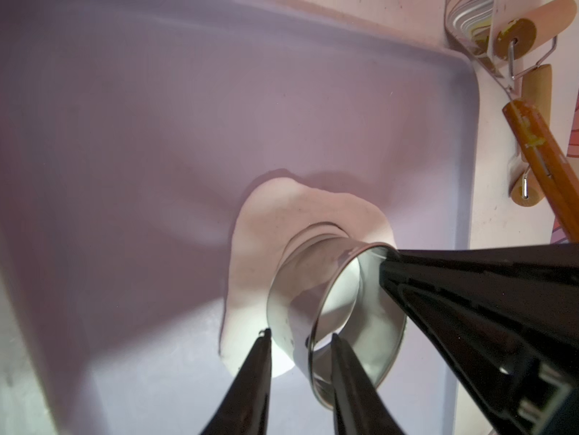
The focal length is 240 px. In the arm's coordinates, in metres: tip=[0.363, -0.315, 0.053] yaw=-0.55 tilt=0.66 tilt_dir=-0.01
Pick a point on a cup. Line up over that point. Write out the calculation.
Cup: at (290, 294)
Where the gripper would land: (267, 316)
Gap right in the picture: about 0.009 m
Gap up in the picture: about 0.012 m
Picture right, in the arm's axes = (cos(yaw), sin(yaw)) = (cos(-0.55), sin(-0.55)) = (0.853, -0.523)
Picture up, in the arm's axes = (-sin(yaw), cos(yaw)) = (0.523, 0.853)
Move = gap right * picture right + gap up * picture up = 0.009 * (0.853, -0.523) + 0.012 * (0.523, 0.853) = (0.014, 0.006) m
Target = tip + move = (0.363, -0.315) + (0.014, 0.006) = (0.377, -0.309) m
Distance to move = sqrt(0.014^2 + 0.006^2) = 0.015 m
Lined up before the move (within 0.02 m)? 0.015 < 0.02, so yes
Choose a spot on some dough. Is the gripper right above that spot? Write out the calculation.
Dough: at (290, 215)
Where the gripper would land: (267, 316)
Gap right in the picture: about 0.017 m
Gap up in the picture: about 0.045 m
Picture right, in the arm's axes = (cos(yaw), sin(yaw)) = (cos(-0.55), sin(-0.55)) = (0.853, -0.523)
Picture up, in the arm's axes = (-sin(yaw), cos(yaw)) = (0.523, 0.853)
Move = gap right * picture right + gap up * picture up = 0.017 * (0.853, -0.523) + 0.045 * (0.523, 0.853) = (0.038, 0.029) m
Target = tip + move = (0.363, -0.315) + (0.038, 0.029) = (0.401, -0.286) m
Distance to move = sqrt(0.038^2 + 0.029^2) = 0.048 m
Lined up (within 0.02 m)? 0.048 >= 0.02, so no
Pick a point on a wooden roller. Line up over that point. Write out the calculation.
Wooden roller: at (515, 33)
Where the gripper would land: (267, 316)
Gap right in the picture: about 0.228 m
Gap up in the picture: about 0.175 m
Picture right, in the arm's axes = (cos(yaw), sin(yaw)) = (cos(-0.55), sin(-0.55)) = (0.853, -0.523)
Picture up, in the arm's axes = (-sin(yaw), cos(yaw)) = (0.523, 0.853)
Move = gap right * picture right + gap up * picture up = 0.228 * (0.853, -0.523) + 0.175 * (0.523, 0.853) = (0.286, 0.030) m
Target = tip + move = (0.363, -0.315) + (0.286, 0.030) = (0.649, -0.285) m
Distance to move = sqrt(0.286^2 + 0.030^2) = 0.288 m
Lined up before the move (within 0.02 m)? 0.288 >= 0.02, so no
